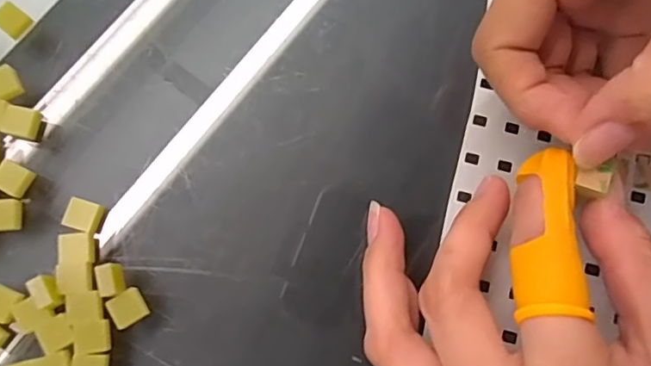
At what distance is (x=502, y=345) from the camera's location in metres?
0.145

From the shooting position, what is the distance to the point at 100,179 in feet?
2.850

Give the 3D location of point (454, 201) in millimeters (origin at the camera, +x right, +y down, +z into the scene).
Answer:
(46, 7, 191)

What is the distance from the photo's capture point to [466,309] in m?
0.148

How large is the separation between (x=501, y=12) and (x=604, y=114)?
0.041 m

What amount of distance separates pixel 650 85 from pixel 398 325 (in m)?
0.093

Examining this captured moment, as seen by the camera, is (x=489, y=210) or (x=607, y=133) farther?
(x=489, y=210)

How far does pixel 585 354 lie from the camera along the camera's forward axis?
128mm

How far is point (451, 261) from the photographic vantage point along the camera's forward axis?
0.509 ft

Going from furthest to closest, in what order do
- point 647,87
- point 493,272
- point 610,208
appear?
point 493,272 > point 610,208 > point 647,87

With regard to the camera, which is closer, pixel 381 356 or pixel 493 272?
pixel 381 356

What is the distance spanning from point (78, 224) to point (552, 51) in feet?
0.548

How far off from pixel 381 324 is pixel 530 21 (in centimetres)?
9.8

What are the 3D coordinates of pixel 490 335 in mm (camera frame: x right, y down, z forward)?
(45, 42, 146)

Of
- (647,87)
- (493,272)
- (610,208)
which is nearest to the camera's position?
(647,87)

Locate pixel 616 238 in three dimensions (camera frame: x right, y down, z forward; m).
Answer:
(0.084, 0.016, 0.155)

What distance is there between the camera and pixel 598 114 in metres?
0.147

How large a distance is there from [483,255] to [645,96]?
0.196 ft

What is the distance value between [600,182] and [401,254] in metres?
0.061

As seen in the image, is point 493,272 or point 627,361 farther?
point 493,272

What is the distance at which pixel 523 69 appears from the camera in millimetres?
160

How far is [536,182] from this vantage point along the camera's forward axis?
0.517 ft

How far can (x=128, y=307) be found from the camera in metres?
0.178
